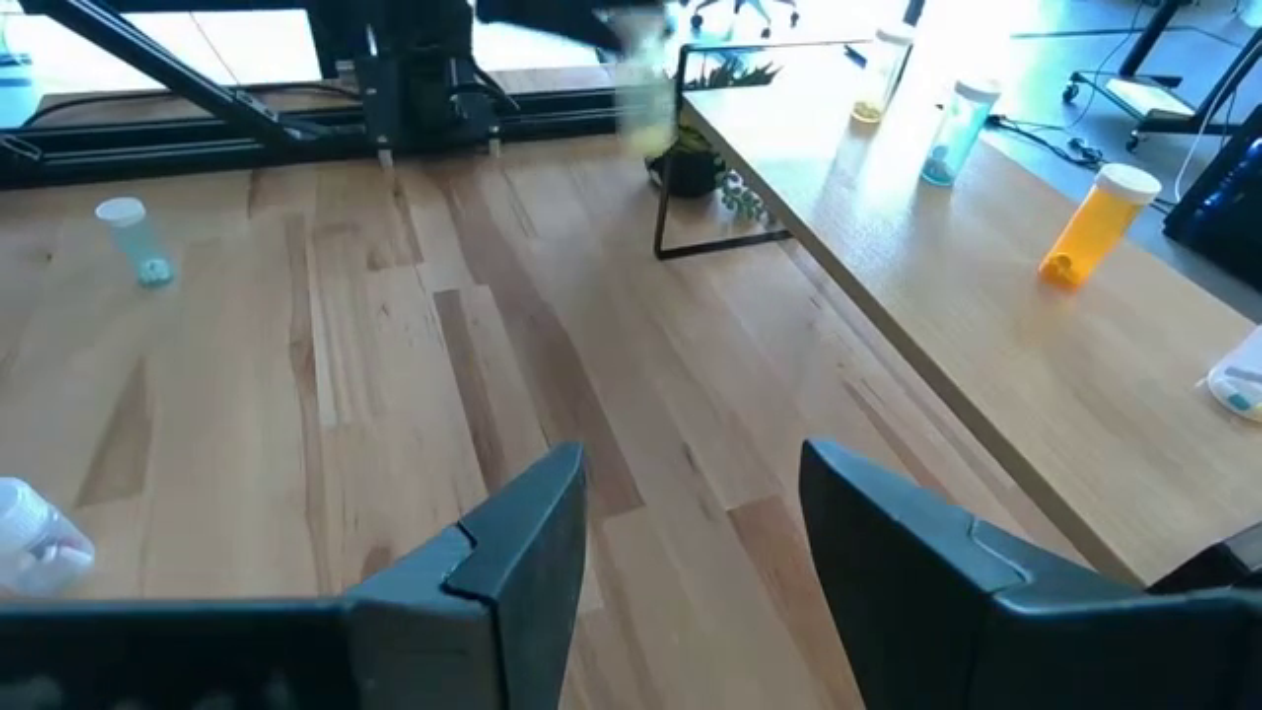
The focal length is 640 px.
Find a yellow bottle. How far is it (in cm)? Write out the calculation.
Location: (1128, 188)
Endpoints: (1077, 211), (1117, 243)
Span in pixels = √((1117 − 1077)² + (243 − 211)²) = 51 px
Actual span ≈ 2.5 cm
Depth = focal length × actual span / span in pixels = 640 × 2.5 / 51 = 31.4 cm
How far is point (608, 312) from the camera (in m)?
0.505
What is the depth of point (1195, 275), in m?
2.169
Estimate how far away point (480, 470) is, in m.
0.392
